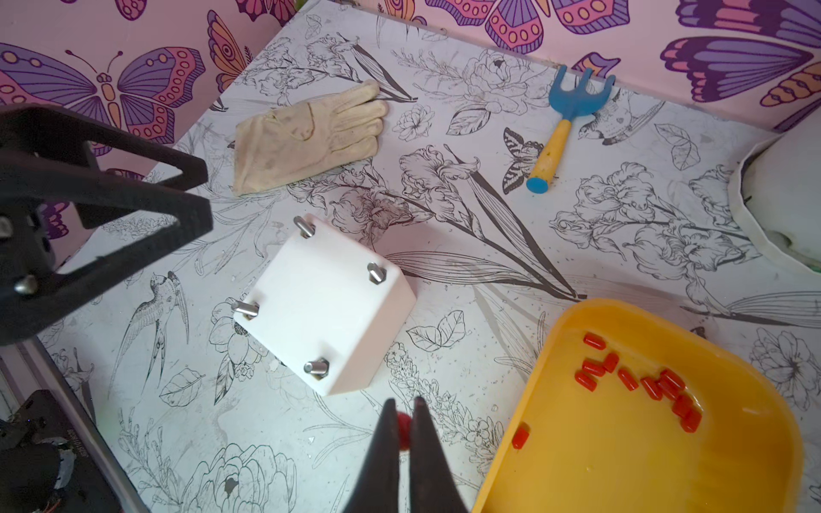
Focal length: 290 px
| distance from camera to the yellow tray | 25 cm |
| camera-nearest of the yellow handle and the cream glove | the yellow handle |
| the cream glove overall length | 24 cm |
